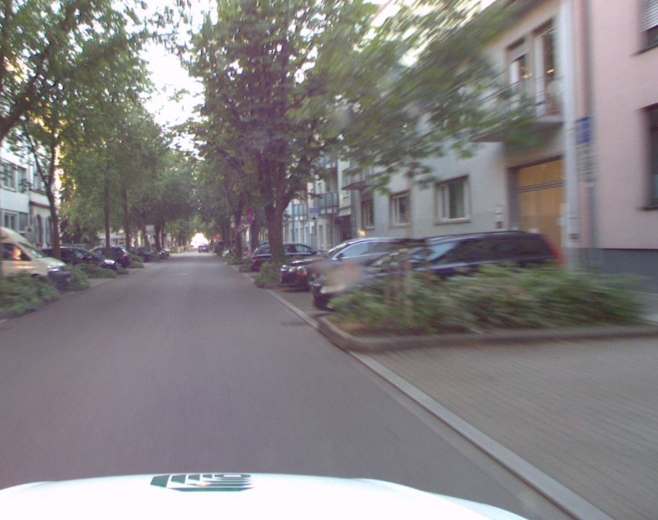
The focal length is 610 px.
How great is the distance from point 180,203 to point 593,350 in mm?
64335

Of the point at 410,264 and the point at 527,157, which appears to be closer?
the point at 410,264

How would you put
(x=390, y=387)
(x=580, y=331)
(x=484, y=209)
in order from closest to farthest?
(x=390, y=387)
(x=580, y=331)
(x=484, y=209)

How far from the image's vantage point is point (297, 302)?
1538cm

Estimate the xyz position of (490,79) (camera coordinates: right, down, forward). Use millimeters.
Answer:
(2215, -2610, 9608)

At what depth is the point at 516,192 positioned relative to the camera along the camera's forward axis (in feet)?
62.2

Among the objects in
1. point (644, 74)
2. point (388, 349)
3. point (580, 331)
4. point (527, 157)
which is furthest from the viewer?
point (527, 157)

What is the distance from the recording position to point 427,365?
7778 mm

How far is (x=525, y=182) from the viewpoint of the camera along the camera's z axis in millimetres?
19128

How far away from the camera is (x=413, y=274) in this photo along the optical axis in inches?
453

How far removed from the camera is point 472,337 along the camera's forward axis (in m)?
8.86

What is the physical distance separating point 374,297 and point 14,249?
48.3 ft

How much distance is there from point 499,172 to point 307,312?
876cm

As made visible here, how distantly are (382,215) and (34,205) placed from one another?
74.3 ft

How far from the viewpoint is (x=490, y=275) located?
10570 mm

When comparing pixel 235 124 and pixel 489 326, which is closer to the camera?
pixel 489 326

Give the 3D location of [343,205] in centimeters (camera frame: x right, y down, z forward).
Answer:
(51, -330, 3852)

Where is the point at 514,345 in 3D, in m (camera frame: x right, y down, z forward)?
(2.28, 1.08, 8.78)

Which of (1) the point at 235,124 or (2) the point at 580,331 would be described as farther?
(1) the point at 235,124

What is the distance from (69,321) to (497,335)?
27.4ft

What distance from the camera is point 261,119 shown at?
19.4 metres

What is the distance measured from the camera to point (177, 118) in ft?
101

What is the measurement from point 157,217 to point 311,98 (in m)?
65.0
